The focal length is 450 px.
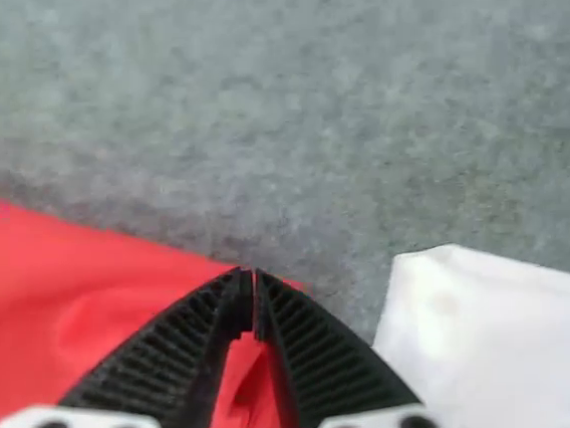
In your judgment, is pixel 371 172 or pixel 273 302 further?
pixel 371 172

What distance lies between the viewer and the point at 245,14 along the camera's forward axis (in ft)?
0.538

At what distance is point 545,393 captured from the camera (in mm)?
174

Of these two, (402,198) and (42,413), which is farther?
(402,198)

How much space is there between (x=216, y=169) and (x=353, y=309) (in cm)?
7.8

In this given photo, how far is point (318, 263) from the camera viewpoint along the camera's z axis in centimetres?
18.0

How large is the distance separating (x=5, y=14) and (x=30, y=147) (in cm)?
4.7

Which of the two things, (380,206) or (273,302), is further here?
(380,206)

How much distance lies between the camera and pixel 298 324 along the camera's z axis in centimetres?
11.1

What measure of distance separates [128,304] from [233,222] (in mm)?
48

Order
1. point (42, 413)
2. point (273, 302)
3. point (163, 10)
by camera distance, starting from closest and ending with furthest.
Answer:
point (42, 413)
point (273, 302)
point (163, 10)

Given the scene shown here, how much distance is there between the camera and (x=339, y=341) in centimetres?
10.2

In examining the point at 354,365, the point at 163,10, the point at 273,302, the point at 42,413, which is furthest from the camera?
the point at 163,10

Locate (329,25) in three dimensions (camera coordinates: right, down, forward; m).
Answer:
(0.016, -0.068, 0.165)

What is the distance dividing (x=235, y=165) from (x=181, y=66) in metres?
0.041

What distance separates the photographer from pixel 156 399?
0.084 metres

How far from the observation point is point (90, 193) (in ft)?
0.569

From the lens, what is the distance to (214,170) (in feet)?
0.568

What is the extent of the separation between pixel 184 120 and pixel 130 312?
0.236 feet

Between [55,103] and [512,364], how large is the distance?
19.3cm

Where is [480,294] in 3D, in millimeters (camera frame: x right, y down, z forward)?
(68, 28, 161)

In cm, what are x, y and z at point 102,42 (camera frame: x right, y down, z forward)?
(-6.6, -6.2, 16.4)

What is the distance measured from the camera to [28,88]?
0.166m
